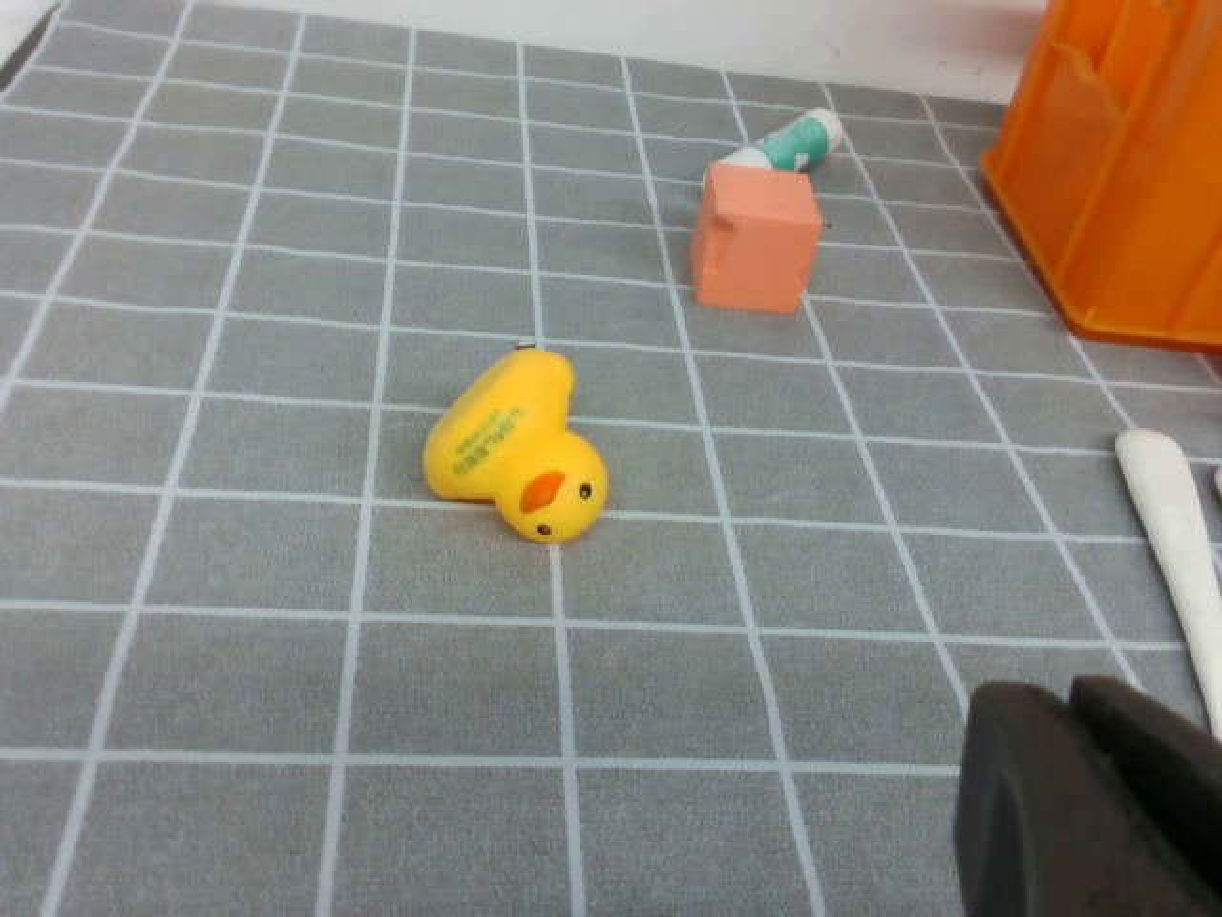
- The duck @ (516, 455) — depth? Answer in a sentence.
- The camera sees the duck @ (516, 455) at a depth of 0.274 m.
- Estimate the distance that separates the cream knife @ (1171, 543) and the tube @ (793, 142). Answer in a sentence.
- Taking depth into account, the cream knife @ (1171, 543) and the tube @ (793, 142) are 0.224 m apart.
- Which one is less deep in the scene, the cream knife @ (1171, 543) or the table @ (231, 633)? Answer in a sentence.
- Out of the cream knife @ (1171, 543) and the table @ (231, 633), closest to the camera is the table.
